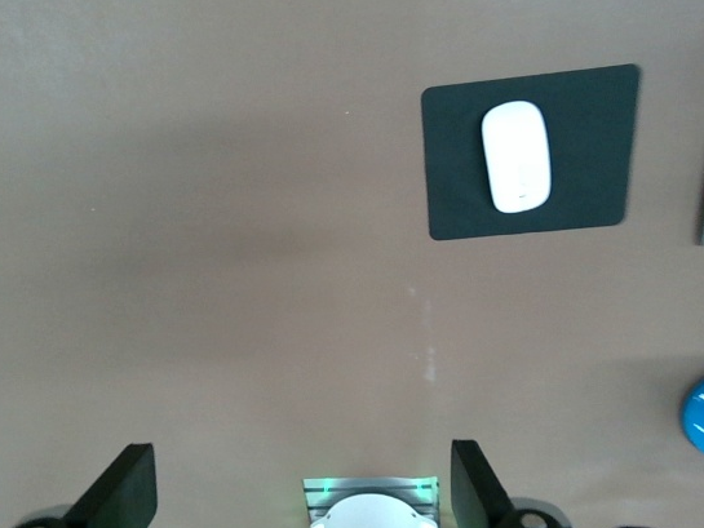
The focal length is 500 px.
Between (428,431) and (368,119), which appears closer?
(368,119)

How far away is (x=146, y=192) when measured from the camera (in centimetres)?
54.7

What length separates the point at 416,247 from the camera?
1.845 feet

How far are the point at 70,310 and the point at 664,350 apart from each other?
0.73m

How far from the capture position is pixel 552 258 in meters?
0.56

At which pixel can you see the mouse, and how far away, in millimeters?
[516,156], 502 millimeters

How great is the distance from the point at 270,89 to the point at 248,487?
0.57m

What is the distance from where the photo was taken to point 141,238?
0.57 m

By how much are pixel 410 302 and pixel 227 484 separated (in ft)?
1.35

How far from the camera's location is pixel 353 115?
50.2 centimetres

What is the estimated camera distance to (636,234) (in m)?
0.55

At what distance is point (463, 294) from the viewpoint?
587 mm

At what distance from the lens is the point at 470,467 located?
131mm

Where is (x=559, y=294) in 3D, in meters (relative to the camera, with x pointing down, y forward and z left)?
(0.036, 0.581, -0.239)

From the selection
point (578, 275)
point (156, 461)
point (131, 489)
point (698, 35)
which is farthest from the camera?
point (156, 461)

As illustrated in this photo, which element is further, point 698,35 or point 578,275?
point 578,275

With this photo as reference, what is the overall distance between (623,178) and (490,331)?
22.1 centimetres

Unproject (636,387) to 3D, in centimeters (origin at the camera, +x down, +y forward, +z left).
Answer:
(15.5, 63.5, -35.6)
